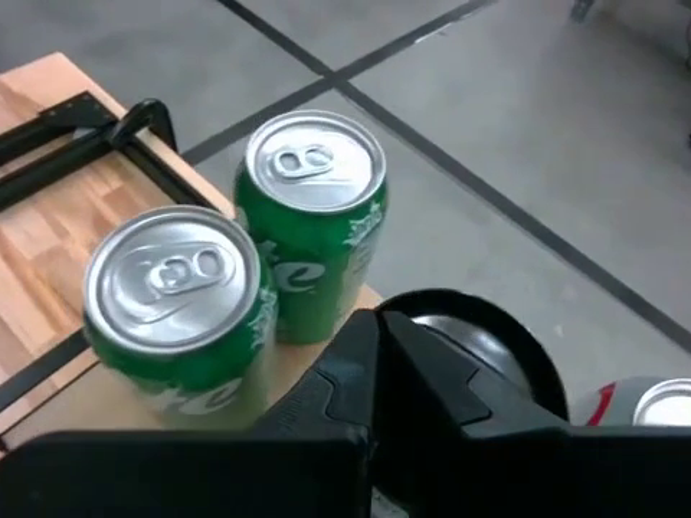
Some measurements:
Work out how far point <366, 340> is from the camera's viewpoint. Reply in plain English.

About 8.7cm from the camera.

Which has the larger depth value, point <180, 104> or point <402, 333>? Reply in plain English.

Point <180, 104> lies farther out.

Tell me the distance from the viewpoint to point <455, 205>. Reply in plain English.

Looks like 163.4cm.

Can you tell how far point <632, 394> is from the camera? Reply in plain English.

Somewhere near 15.2cm.

